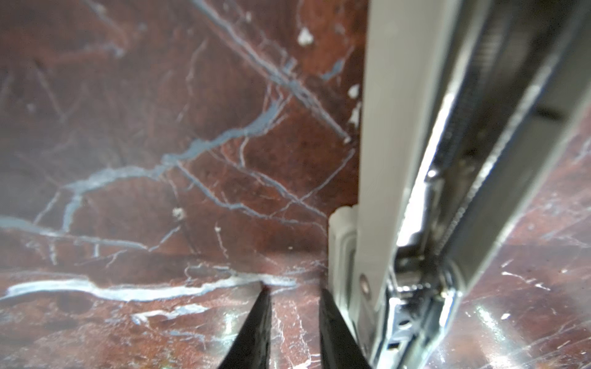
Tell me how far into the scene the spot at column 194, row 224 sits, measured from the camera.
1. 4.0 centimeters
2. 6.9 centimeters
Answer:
2
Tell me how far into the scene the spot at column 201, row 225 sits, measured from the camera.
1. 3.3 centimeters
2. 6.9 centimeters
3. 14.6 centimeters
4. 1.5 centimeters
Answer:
2
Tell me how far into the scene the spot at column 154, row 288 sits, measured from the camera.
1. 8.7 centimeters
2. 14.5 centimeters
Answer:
1
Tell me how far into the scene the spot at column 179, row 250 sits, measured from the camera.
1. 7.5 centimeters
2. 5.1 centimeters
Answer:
1
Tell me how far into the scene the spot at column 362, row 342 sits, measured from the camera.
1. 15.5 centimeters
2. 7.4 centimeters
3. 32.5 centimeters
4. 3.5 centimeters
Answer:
2
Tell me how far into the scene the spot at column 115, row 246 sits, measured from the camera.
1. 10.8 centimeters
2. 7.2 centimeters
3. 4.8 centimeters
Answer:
2
